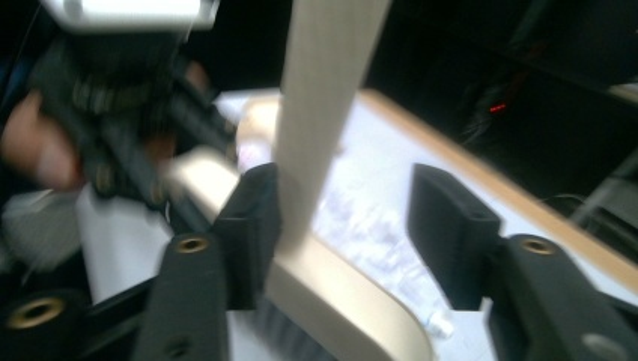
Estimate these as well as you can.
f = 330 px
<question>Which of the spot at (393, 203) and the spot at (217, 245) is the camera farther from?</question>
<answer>The spot at (393, 203) is further away.</answer>
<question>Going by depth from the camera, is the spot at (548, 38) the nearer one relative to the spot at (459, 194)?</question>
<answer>no</answer>
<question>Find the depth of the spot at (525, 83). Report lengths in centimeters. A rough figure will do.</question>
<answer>It's about 163 centimeters away.</answer>
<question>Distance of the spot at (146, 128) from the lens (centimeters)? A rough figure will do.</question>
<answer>The spot at (146, 128) sits about 18 centimeters away.</answer>
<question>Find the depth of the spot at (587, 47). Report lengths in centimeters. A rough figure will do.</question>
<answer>Around 137 centimeters.</answer>
